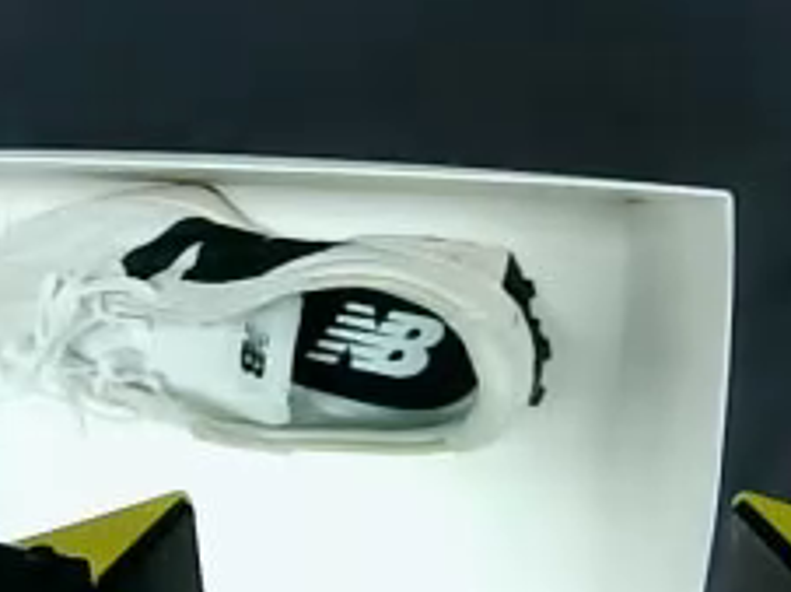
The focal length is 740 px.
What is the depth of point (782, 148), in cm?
35.9
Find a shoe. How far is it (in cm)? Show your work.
Position in the image: (141, 306)
Edges: (231, 443), (275, 234)
Size in pixels = sqrt((275 - 231)^2 + (443 - 234)^2) = 214 px
True size ≈ 9.0 cm
Distance from the camera = focal length * true size / size in pixels = 740 * 9.0 / 214 = 31.1 cm
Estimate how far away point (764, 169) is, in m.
0.360
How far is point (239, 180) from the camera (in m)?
0.359
